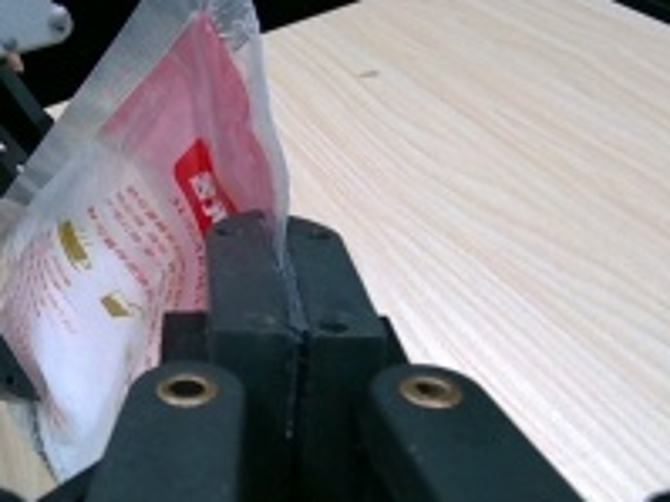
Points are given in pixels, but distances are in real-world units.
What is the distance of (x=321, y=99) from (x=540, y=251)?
20.2cm

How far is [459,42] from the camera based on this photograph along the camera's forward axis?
1.943 feet

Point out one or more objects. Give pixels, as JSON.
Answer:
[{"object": "bag", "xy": [143, 200]}]

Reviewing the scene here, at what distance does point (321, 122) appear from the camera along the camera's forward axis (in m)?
0.52

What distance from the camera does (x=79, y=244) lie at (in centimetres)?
17.0

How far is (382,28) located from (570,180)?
230 millimetres

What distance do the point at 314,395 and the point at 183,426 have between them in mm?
19

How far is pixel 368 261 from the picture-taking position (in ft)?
1.38

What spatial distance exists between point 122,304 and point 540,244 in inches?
12.05

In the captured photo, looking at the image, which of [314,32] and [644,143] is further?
[314,32]

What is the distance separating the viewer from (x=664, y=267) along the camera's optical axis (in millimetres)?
413

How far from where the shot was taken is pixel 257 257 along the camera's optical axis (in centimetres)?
9.5

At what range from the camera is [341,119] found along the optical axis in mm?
522

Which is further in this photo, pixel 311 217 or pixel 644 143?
pixel 644 143

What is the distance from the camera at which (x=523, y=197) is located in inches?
18.00

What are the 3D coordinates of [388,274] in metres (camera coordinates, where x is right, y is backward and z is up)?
(0.027, -0.412, -0.013)

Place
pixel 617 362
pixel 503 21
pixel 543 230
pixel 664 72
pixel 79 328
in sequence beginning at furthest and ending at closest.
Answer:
pixel 503 21, pixel 664 72, pixel 543 230, pixel 617 362, pixel 79 328

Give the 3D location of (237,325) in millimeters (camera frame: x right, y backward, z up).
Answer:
(-11, -79, -8)
